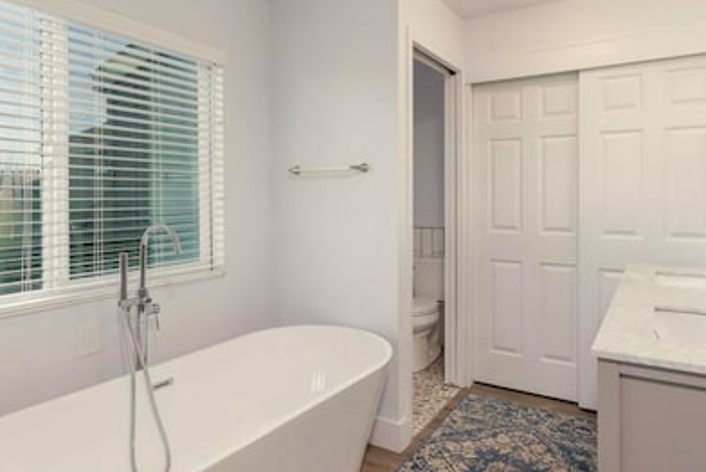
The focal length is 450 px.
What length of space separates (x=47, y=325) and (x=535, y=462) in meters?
2.21

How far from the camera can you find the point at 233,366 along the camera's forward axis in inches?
89.4

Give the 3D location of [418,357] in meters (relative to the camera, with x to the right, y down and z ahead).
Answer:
(0.50, 0.88, 3.31)

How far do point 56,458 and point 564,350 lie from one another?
8.51 feet

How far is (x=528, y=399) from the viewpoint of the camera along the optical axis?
9.37 ft

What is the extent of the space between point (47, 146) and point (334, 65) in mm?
1379

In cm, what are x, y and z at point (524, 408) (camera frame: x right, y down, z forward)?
(106, 104, 273)

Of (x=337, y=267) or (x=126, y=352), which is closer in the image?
(x=126, y=352)

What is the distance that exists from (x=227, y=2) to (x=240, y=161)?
0.87m

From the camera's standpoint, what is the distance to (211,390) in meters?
2.18

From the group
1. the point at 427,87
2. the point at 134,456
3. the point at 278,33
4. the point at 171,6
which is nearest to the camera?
the point at 134,456

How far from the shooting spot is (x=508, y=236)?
2.95 meters

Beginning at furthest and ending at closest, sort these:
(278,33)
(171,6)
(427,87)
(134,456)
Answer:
(427,87), (278,33), (171,6), (134,456)

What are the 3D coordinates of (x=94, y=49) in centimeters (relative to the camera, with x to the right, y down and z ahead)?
(-110, -81, 199)

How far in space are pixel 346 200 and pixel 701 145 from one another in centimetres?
196

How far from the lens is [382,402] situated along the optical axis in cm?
241

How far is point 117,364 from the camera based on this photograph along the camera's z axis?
209cm

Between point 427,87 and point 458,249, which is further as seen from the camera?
point 427,87

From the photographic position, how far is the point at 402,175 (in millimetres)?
2307

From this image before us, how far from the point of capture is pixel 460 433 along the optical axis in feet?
8.10

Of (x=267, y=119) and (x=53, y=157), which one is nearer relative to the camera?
(x=53, y=157)

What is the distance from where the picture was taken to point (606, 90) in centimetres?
249

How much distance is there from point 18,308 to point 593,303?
2.80m
